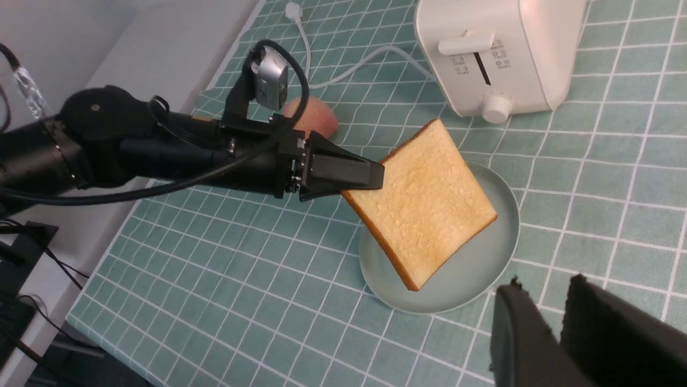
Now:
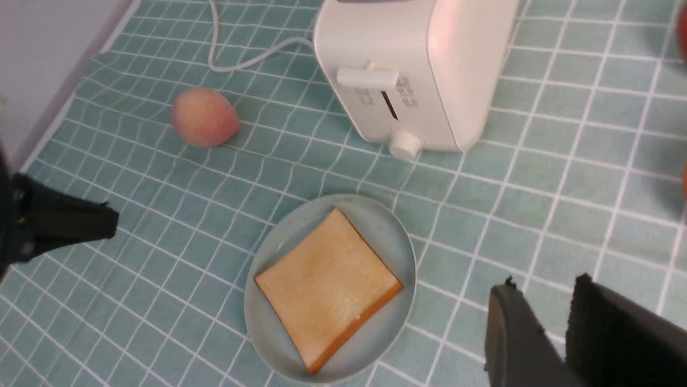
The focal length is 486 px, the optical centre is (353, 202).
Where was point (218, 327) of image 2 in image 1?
[335, 287]
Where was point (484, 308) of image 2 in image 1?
[588, 235]
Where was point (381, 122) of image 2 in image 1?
[475, 90]
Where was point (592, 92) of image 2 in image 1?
[668, 48]
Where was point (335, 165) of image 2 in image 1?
hidden
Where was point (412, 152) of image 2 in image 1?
[505, 114]
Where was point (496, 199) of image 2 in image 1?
[587, 146]
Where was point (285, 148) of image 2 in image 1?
[381, 137]
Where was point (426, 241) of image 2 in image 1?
[524, 190]
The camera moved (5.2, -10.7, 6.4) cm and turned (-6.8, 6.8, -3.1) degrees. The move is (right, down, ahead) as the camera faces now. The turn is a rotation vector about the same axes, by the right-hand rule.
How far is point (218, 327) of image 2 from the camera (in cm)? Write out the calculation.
Match in image 1: (335, 287)
Lens distortion: small
Without the rotation = (335, 287) rotated by (6.8, -6.8, 3.1) degrees = (274, 226)
Shift in y = 226 − 327 = -101 px
Pixels from centre = 226 − 202 = 24 px
Depth = (focal length × move down − pixels from centre × move ahead) ÷ shift = (486 × (-10.7) − 24 × 6.4) ÷ (-101) = (-5200.2 − 153.6) ÷ (-101) = -5353.8 ÷ (-101) = 53.0 cm
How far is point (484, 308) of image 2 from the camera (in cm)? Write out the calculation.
Match in image 1: (588, 235)
Lens distortion: small
Without the rotation = (588, 235) rotated by (6.8, -6.8, 3.1) degrees = (519, 188)
Shift in y = 188 − 308 = -120 px
Pixels from centre = 188 − 202 = -14 px
Depth = (focal length × move down − pixels from centre × move ahead) ÷ shift = (486 × (-10.7) − (-14) × 6.4) ÷ (-120) = (-5200.2 − (-89.6)) ÷ (-120) = -5110.6 ÷ (-120) = 42.6 cm
